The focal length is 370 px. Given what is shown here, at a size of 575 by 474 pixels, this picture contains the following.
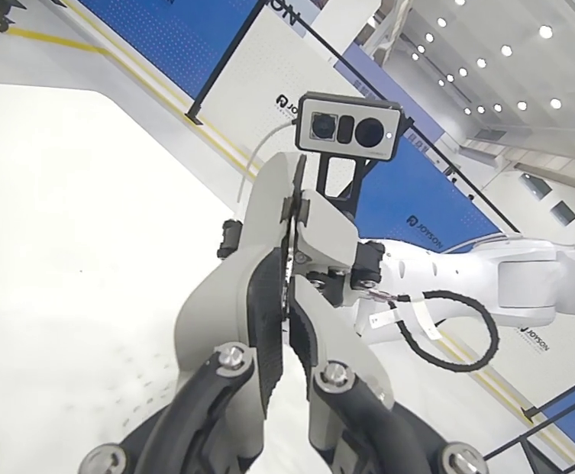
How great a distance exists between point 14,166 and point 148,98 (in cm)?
288.8

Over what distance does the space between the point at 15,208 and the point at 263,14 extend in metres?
3.049

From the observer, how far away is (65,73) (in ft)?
7.465

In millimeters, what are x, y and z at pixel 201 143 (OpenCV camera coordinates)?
(-710, -761, 3119)

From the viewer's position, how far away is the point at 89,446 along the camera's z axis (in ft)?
0.790

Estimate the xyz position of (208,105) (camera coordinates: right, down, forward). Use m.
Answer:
(-0.669, -1.111, 3.253)

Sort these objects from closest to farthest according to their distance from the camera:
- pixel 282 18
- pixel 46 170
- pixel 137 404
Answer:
1. pixel 137 404
2. pixel 46 170
3. pixel 282 18

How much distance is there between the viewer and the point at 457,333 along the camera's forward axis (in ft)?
12.513

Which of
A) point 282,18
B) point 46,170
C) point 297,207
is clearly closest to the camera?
point 297,207

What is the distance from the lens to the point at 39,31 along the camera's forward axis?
8.064ft

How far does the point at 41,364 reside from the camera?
10.35 inches

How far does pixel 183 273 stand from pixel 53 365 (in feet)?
0.709

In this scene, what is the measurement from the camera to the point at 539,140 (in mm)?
6647

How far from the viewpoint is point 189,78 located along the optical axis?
318.8cm

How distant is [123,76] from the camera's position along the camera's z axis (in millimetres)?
2938

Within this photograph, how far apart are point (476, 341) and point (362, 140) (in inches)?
167.60

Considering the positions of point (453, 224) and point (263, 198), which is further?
point (453, 224)

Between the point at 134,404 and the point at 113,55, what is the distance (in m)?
3.514

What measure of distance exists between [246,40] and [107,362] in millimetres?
3164

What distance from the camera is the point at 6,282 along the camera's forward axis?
0.964ft

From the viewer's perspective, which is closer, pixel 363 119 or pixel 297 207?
pixel 297 207

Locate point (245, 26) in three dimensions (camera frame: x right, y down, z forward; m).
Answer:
(-0.323, -1.614, 2.976)

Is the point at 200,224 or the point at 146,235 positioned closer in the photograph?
the point at 146,235
